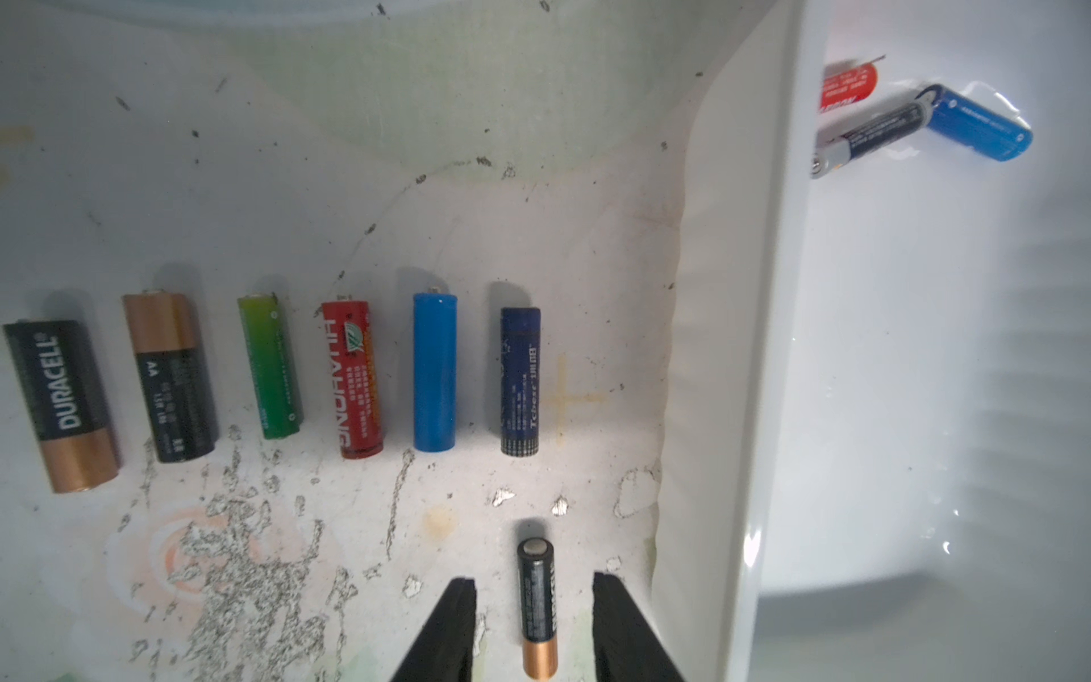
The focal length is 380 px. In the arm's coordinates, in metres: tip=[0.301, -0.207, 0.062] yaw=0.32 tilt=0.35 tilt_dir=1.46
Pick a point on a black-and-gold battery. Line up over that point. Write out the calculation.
Black-and-gold battery: pixel (536, 550)
Spot straight below the gripper: (515, 482)
Error right in the image ≈ 0.007 m
Error up in the image ≈ -0.020 m
Image right, in the arm's axes = (cos(yaw), sin(yaw)) = (cos(0.32), sin(0.32)) = (0.949, 0.315)
Image up, in the arm's axes = (-sin(yaw), cos(yaw)) = (-0.315, 0.949)
Move = error right · image right + error up · image up = 0.007 · (0.949, 0.315) + (-0.020) · (-0.315, 0.949) = (0.013, -0.017) m
Target = tip + move = (0.301, -0.207) + (0.013, -0.017) = (0.314, -0.224) m
Length of the move = √(0.013² + (-0.017)²) = 0.021 m
Already lined up (within 0.02 m)? 0.021 ≥ 0.02, so no
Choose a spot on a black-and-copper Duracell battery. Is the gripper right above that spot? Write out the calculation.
Black-and-copper Duracell battery: pixel (157, 311)
Spot straight below the gripper: (515, 482)
Error right in the image ≈ -0.105 m
Error up in the image ≈ 0.062 m
Image right, in the arm's axes = (cos(yaw), sin(yaw)) = (cos(0.32), sin(0.32)) = (0.949, 0.315)
Image up, in the arm's axes = (-sin(yaw), cos(yaw)) = (-0.315, 0.949)
Move = error right · image right + error up · image up = -0.105 · (0.949, 0.315) + 0.062 · (-0.315, 0.949) = (-0.119, 0.026) m
Target = tip + move = (0.301, -0.207) + (-0.119, 0.026) = (0.182, -0.181) m
Length of the move = √((-0.119)² + 0.026²) = 0.122 m
Lined up (within 0.02 m)? 0.122 ≥ 0.02, so no
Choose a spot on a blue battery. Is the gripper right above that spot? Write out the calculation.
Blue battery: pixel (520, 320)
Spot straight below the gripper: (515, 482)
Error right in the image ≈ 0.001 m
Error up in the image ≈ 0.058 m
Image right, in the arm's axes = (cos(yaw), sin(yaw)) = (cos(0.32), sin(0.32)) = (0.949, 0.315)
Image up, in the arm's axes = (-sin(yaw), cos(yaw)) = (-0.315, 0.949)
Move = error right · image right + error up · image up = 0.001 · (0.949, 0.315) + 0.058 · (-0.315, 0.949) = (-0.017, 0.055) m
Target = tip + move = (0.301, -0.207) + (-0.017, 0.055) = (0.284, -0.152) m
Length of the move = √((-0.017)² + 0.055²) = 0.058 m
Lined up (within 0.02 m)? 0.058 ≥ 0.02, so no
